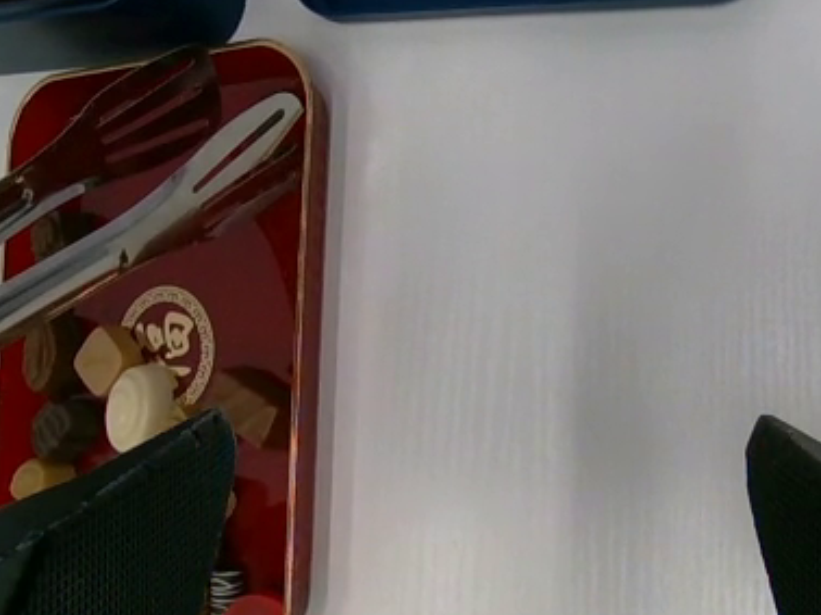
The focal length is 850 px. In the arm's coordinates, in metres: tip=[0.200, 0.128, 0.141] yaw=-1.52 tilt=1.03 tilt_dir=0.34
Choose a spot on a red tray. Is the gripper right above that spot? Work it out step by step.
Red tray: pixel (246, 285)
Going straight down, the gripper lands at: (674, 424)
Offset right in the picture ≈ -0.170 m
Offset up in the picture ≈ 0.053 m
Picture right, in the arm's axes = (cos(yaw), sin(yaw)) = (cos(-1.52), sin(-1.52)) = (0.051, -0.999)
Picture up, in the arm's axes = (-sin(yaw), cos(yaw)) = (0.999, 0.051)
Move = offset right × picture right + offset up × picture up = -0.170 × (0.051, -0.999) + 0.053 × (0.999, 0.051) = (0.044, 0.173) m
New position = tip + move = (0.200, 0.128) + (0.044, 0.173) = (0.244, 0.301) m
Distance to move = √(0.044² + 0.173²) = 0.179 m
Lined up (within 0.02 m)? 0.179 ≥ 0.02, so no
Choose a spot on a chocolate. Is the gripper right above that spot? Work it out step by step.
Chocolate: pixel (68, 427)
Going straight down, the gripper lands at: (674, 424)
Offset right in the picture ≈ -0.251 m
Offset up in the picture ≈ -0.003 m
Picture right, in the arm's axes = (cos(yaw), sin(yaw)) = (cos(-1.52), sin(-1.52)) = (0.051, -0.999)
Picture up, in the arm's axes = (-sin(yaw), cos(yaw)) = (0.999, 0.051)
Move = offset right × picture right + offset up × picture up = -0.251 × (0.051, -0.999) + (-0.003) × (0.999, 0.051) = (-0.016, 0.251) m
New position = tip + move = (0.200, 0.128) + (-0.016, 0.251) = (0.184, 0.379) m
Distance to move = √((-0.016)² + 0.251²) = 0.252 m
Lined up (within 0.02 m)? 0.252 ≥ 0.02, so no
